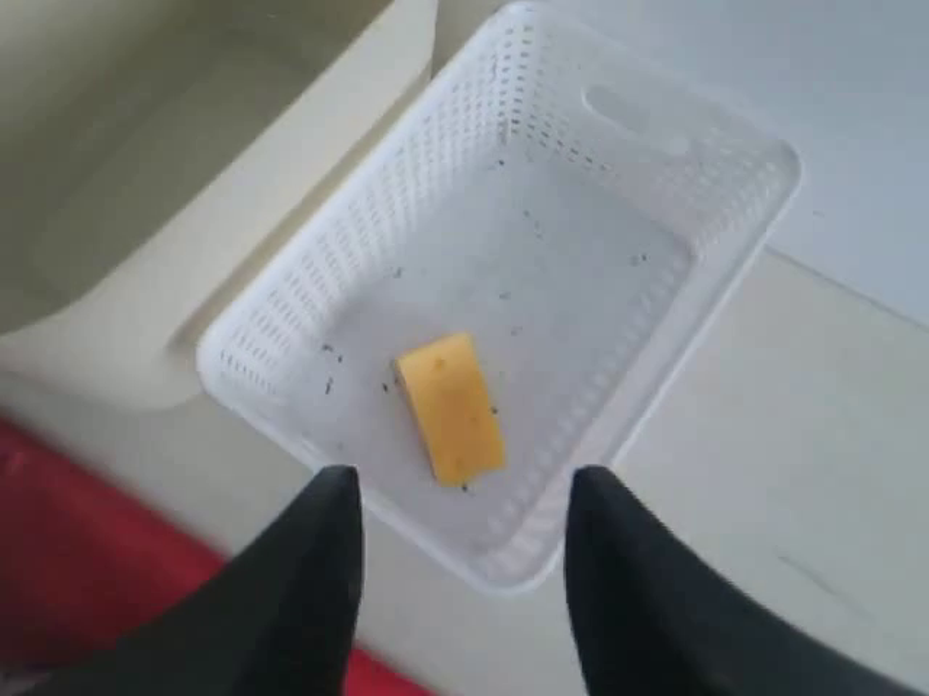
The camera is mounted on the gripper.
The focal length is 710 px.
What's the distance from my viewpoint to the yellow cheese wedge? around 0.304 metres
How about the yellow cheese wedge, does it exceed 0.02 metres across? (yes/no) yes
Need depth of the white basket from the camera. around 0.369 metres
